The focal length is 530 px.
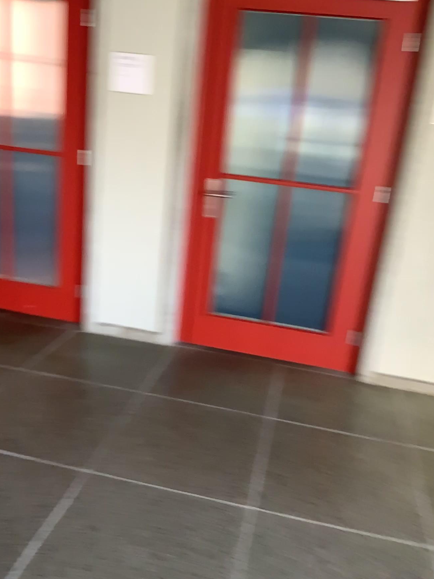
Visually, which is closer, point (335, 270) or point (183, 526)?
point (183, 526)

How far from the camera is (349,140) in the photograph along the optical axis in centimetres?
297

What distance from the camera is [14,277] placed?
11.9ft

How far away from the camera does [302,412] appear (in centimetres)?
281

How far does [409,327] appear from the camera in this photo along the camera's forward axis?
3.09m

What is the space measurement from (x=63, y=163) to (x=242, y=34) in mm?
1412

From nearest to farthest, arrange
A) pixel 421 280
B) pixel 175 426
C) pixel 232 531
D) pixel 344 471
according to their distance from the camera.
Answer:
pixel 232 531 → pixel 344 471 → pixel 175 426 → pixel 421 280

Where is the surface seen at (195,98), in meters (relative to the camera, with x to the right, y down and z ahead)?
(-0.12, -1.08, 3.02)

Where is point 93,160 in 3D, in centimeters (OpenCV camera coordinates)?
(-75, -79, 326)

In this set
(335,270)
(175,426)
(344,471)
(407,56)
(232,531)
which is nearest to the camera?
(232,531)

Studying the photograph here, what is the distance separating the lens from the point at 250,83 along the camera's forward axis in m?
3.76

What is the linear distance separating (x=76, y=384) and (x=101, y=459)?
0.65m

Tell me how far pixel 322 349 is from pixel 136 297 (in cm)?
122

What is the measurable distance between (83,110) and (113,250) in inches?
33.8

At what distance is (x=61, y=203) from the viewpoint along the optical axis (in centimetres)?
339

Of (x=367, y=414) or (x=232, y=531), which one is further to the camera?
(x=367, y=414)

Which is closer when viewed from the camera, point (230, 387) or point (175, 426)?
point (175, 426)

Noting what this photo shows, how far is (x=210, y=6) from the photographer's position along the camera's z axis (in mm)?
2897

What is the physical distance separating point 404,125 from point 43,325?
2509mm

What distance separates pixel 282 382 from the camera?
312 cm

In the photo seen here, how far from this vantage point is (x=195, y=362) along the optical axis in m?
3.26

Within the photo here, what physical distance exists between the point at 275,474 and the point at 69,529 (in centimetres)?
87

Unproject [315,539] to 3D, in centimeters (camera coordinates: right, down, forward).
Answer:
(36, 91, 195)
